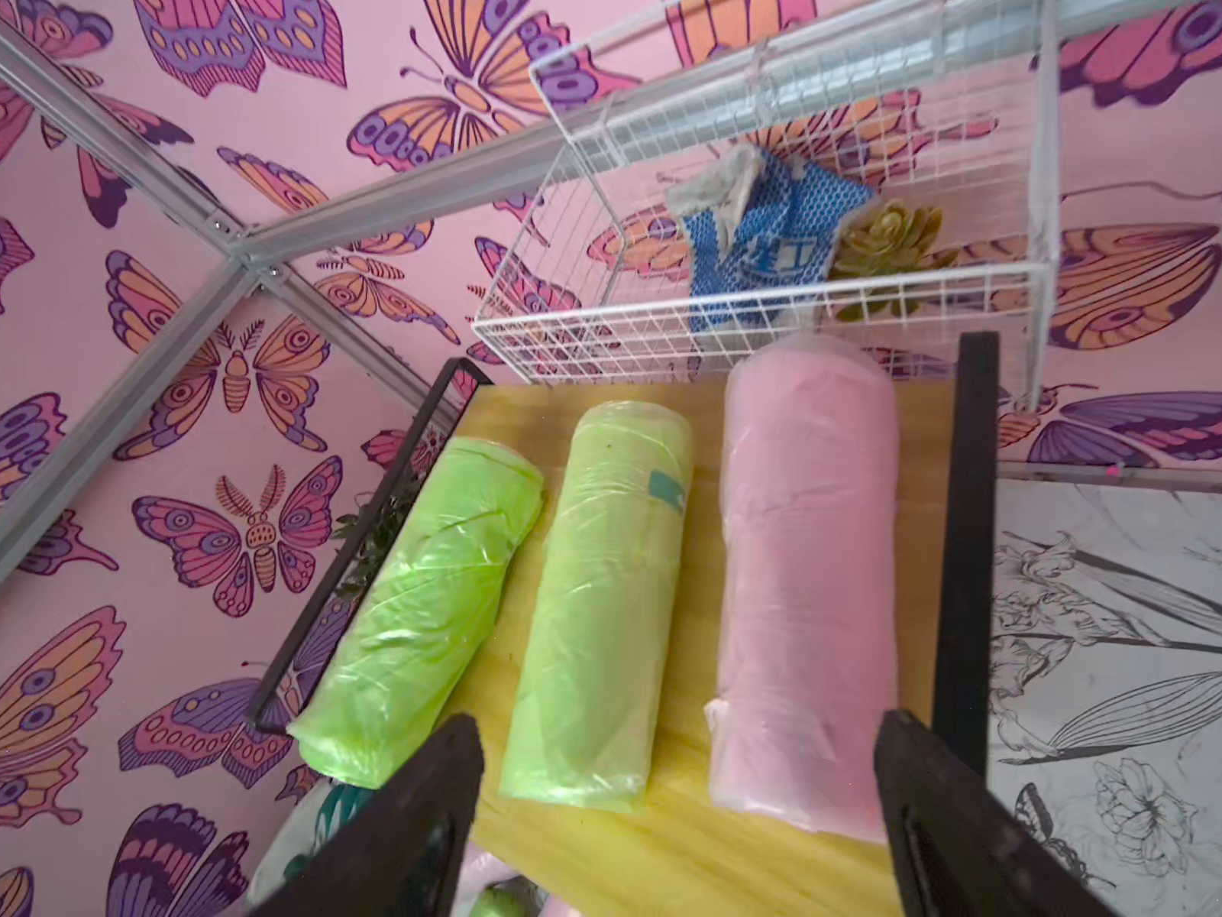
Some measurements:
Relative to the green roll at column 584, row 717, how far left/right, up/down and forward/back is the pink roll at column 808, row 485, using the camera's directions? Measure in cm. right by 6.6, up by 6.1 and forward by 0.8
From the camera's view, to reach the green roll at column 584, row 717, which way must the succulent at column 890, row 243 travel horizontally? left
Is the green roll at column 584, row 717 narrow enough for gripper fingers that max out at 9 centimeters? Reply YES or NO. YES
When the succulent is moved over to the green roll at column 584, row 717, does it end up farther from the camera or closer to it? closer
Is the pink roll at column 808, row 485 less than 3 centimeters wide? Reply YES or NO. NO
Down or up: in the picture, where is the green roll at column 584, row 717 compared with the succulent? down
